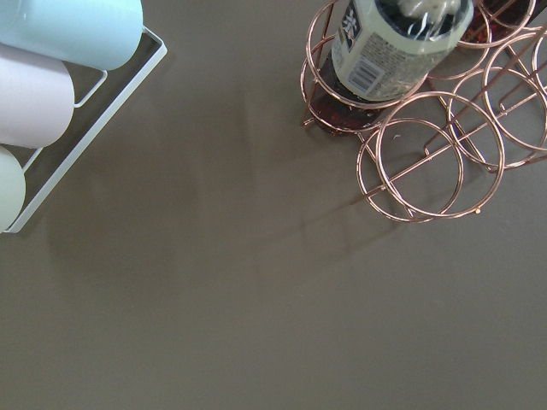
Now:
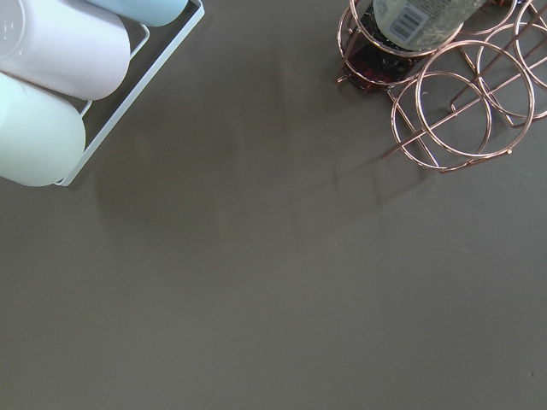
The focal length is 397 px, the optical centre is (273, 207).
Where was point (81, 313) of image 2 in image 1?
[28, 369]
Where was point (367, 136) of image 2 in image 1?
[337, 181]
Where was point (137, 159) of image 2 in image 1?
[92, 204]
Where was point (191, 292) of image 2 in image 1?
[147, 348]
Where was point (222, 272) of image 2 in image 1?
[180, 326]
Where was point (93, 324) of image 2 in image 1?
[40, 382]
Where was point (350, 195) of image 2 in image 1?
[318, 243]
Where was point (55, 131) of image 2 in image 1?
out of view
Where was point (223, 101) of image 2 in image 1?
[185, 143]
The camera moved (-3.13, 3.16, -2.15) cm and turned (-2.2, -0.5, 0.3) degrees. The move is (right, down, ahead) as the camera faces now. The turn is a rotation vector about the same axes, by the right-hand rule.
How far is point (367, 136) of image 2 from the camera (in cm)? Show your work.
Same point in image 1: (337, 181)
Lens distortion: small
Corrected for the turn = (337, 181) rotated by (2.2, 0.5, -0.3) degrees = (341, 165)
Parallax in y = 165 - 136 = 29 px
Pixels from centre = 165 - 207 = -42 px
Depth = (focal length * move down - pixels from centre * move ahead) / parallax = (397 * 3.16 - (-42) * (-2.15)) / 29 = (1254.52 - 90.3) / 29 = 1164.22 / 29 = 40.1 cm
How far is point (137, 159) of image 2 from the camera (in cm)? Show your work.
Same point in image 1: (92, 204)
Lens distortion: small
Corrected for the turn = (92, 204) rotated by (2.2, 0.5, -0.3) degrees = (96, 190)
Parallax in x = 96 - 137 = -41 px
Pixels from centre = 96 - 273 = -177 px
Depth = (focal length * move right - pixels from centre * move ahead) / parallax = (397 * (-3.13) - (-177) * (-2.15)) / (-41) = (-1242.61 - 380.55) / (-41) = -1623.16 / (-41) = 39.6 cm
